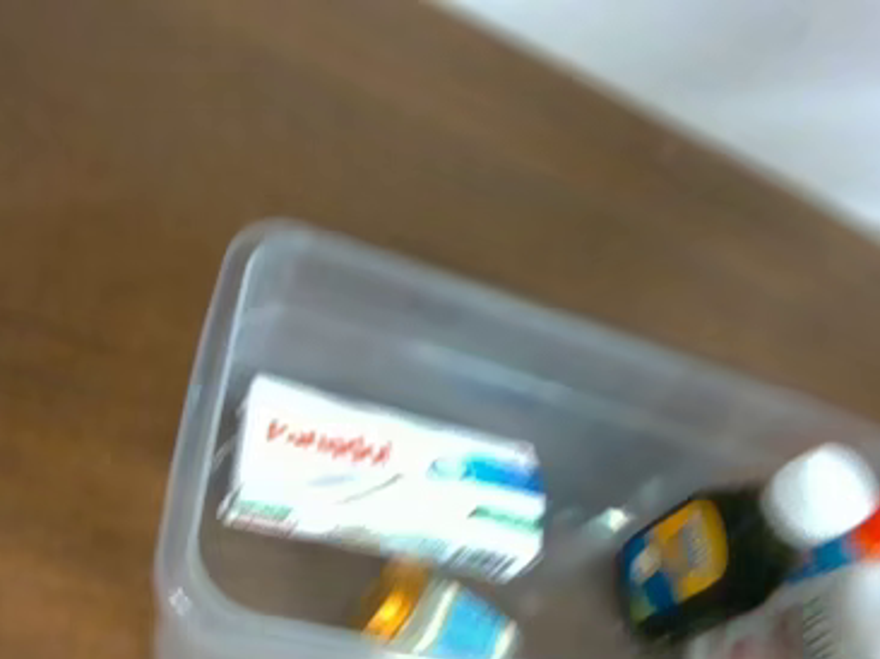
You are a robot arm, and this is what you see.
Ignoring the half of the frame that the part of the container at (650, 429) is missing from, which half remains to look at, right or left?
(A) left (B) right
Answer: B
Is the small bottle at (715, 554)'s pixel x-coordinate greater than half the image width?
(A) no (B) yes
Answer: B
